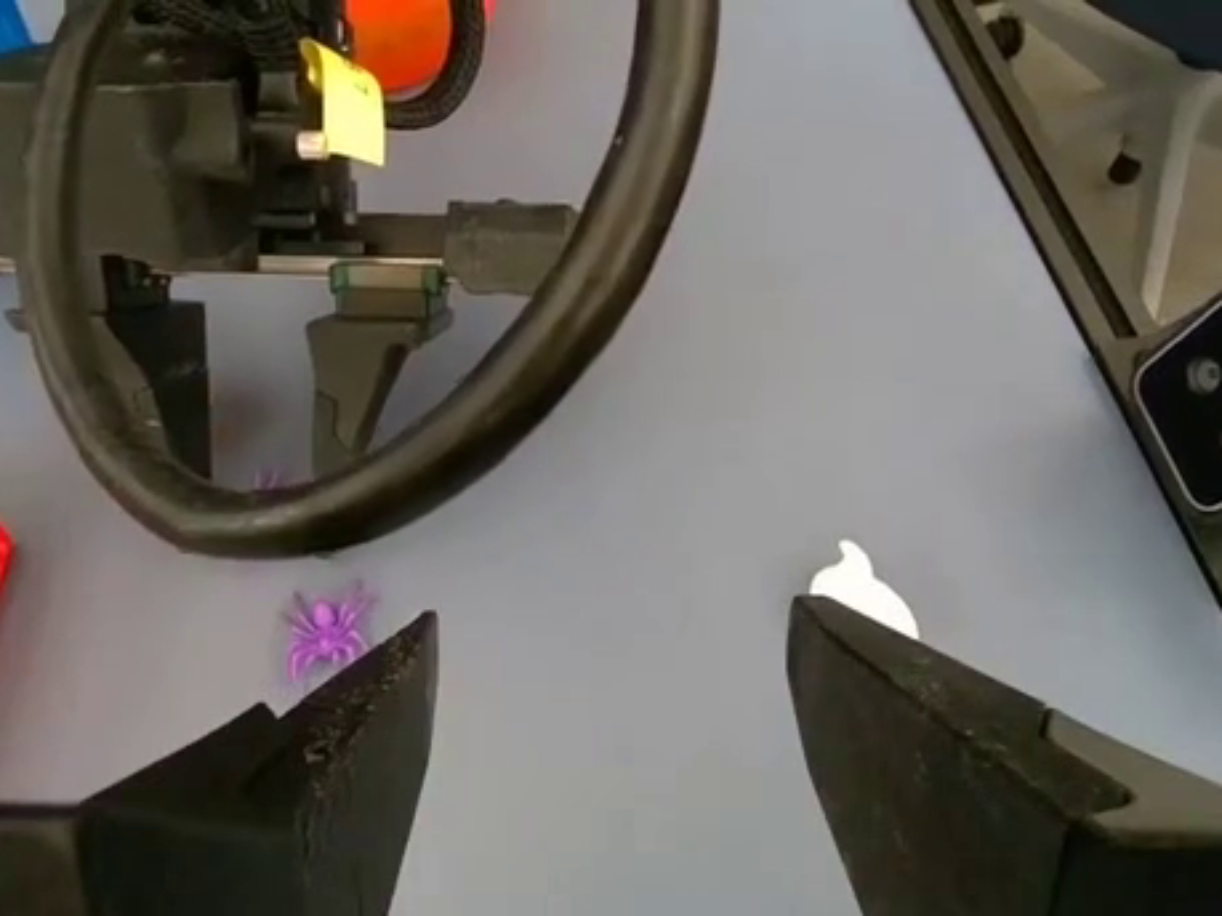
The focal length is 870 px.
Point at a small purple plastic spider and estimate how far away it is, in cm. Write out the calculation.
Location: (331, 640)
Opposite edges: (292, 634), (366, 630)
Size in the image = sqrt((366 - 292)**2 + (634 - 630)**2) = 74 px
Actual size ~ 2.2 cm
Depth = focal length * actual size / size in the image = 870 * 2.2 / 74 = 25.9 cm
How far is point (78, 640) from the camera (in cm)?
25.4
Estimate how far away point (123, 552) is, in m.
0.265
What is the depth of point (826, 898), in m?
0.202
